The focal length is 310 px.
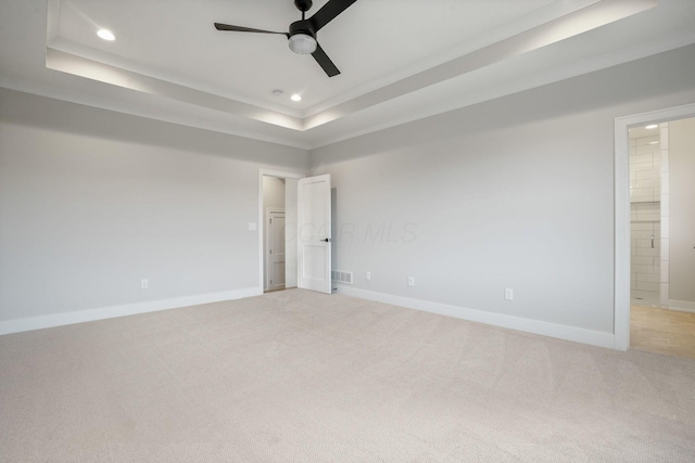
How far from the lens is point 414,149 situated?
14.3ft

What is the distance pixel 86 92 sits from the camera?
359 cm

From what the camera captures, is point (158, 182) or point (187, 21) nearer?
point (187, 21)

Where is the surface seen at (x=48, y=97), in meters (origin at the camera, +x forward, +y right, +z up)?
(3.46, -3.39, 1.52)

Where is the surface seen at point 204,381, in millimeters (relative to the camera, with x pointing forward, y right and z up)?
(2242, -1046, -1098)

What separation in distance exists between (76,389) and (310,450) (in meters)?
1.78

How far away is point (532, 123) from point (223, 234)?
4412 mm

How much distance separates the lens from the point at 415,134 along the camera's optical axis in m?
4.35

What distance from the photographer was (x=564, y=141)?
311 centimetres

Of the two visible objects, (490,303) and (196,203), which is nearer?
(490,303)

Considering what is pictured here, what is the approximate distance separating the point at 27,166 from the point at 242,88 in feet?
8.34

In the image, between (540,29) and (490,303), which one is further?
(490,303)

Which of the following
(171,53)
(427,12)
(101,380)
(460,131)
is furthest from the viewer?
(460,131)

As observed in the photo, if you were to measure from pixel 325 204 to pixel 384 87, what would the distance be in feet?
7.14

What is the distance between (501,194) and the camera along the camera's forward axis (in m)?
3.53

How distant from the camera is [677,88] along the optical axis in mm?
2590

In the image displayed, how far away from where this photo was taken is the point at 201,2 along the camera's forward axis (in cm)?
254

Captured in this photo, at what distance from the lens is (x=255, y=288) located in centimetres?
514

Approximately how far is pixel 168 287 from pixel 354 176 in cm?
327

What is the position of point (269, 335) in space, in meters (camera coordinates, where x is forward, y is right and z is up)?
(3.22, -0.82, -1.10)

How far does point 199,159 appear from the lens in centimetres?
458

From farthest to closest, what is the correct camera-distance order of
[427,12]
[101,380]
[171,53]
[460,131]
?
[460,131] → [171,53] → [427,12] → [101,380]

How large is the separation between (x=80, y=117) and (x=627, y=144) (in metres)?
5.82
